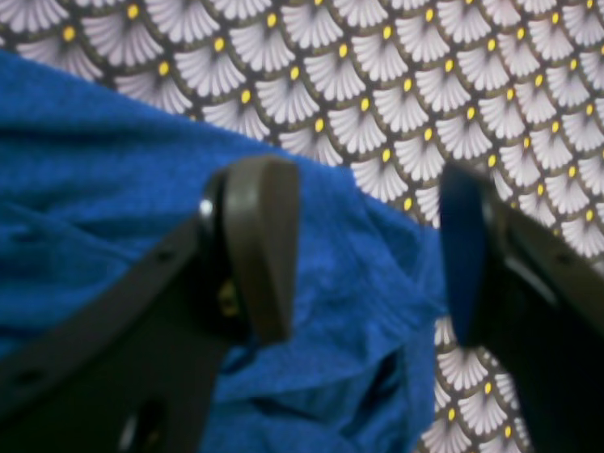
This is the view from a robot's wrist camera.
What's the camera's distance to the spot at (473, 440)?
24 centimetres.
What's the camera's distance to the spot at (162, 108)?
21 centimetres.
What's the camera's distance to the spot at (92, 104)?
20 centimetres.
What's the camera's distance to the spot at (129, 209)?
21 centimetres.
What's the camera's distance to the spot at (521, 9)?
23 centimetres.
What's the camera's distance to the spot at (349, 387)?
22 centimetres.
